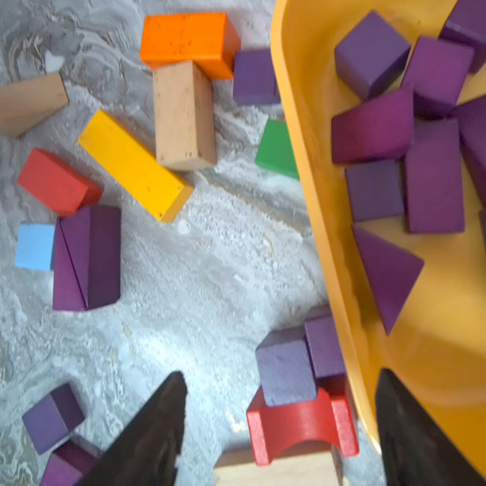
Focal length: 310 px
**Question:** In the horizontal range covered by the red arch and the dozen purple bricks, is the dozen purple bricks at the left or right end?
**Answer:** Right

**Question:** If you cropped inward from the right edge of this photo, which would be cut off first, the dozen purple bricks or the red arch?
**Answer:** The dozen purple bricks

